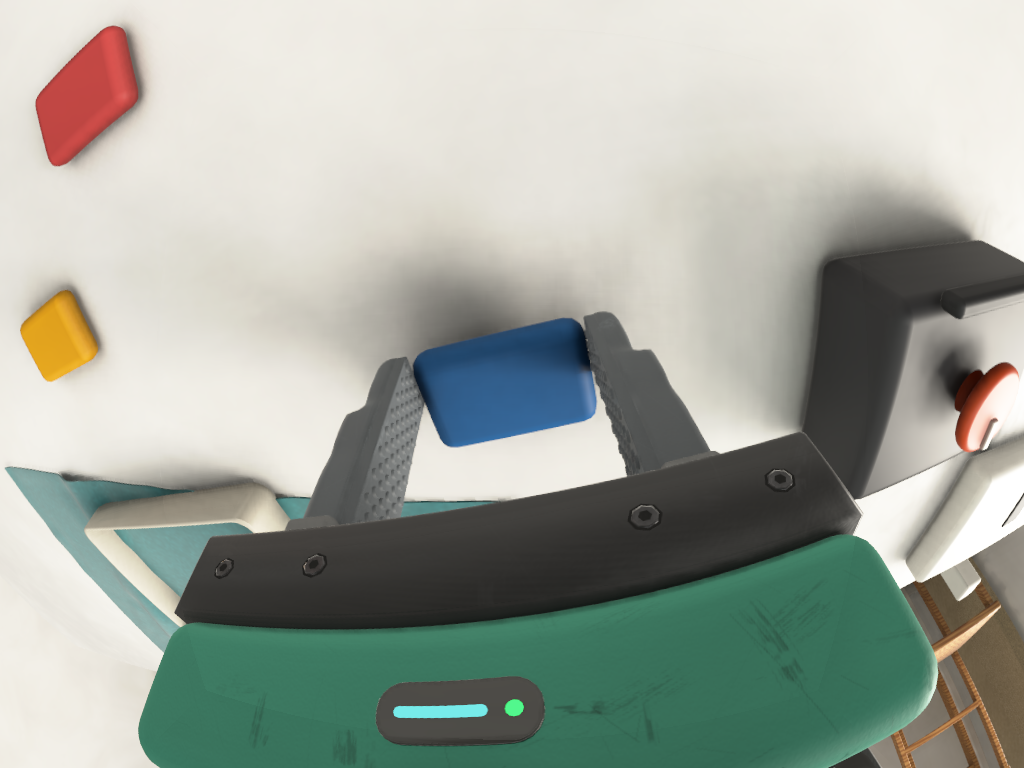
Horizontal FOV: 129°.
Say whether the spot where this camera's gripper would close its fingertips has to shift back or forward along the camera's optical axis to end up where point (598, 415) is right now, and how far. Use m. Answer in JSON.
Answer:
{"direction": "forward", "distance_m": 0.041}

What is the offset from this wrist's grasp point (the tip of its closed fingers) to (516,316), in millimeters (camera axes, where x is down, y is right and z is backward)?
(-17, 6, -16)

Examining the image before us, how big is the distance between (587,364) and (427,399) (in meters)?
0.056

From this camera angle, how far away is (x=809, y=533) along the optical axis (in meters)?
0.047

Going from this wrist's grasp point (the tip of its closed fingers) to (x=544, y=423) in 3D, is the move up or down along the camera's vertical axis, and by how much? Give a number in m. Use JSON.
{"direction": "down", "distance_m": 0.022}

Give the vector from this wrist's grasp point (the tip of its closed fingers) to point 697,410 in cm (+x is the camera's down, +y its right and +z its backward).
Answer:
(2.0, 8.8, -4.2)

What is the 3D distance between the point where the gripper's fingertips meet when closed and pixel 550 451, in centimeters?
6.8

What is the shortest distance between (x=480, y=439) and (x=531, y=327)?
0.045m

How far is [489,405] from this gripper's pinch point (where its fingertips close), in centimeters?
1.6

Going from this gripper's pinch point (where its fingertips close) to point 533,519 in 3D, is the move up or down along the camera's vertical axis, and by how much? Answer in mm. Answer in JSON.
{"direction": "down", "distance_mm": 27}

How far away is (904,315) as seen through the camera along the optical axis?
0.366 ft

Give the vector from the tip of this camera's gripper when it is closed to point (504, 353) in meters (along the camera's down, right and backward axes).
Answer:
(-0.002, 0.002, 0.008)

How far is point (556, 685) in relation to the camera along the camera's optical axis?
40mm

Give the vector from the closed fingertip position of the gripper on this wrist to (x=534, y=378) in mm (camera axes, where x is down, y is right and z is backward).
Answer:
(6, 12, 3)

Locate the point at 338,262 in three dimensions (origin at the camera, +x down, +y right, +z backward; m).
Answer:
(-0.045, -0.064, -0.154)

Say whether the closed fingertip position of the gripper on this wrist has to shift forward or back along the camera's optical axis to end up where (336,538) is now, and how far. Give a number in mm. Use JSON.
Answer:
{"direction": "back", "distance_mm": 85}

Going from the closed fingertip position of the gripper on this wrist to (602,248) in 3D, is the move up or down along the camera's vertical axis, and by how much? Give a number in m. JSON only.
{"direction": "up", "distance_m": 0.040}

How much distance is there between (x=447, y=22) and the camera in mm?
111

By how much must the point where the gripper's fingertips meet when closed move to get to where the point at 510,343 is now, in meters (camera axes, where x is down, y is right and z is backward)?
(-0.005, 0.004, 0.008)

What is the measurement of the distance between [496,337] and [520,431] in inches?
1.42
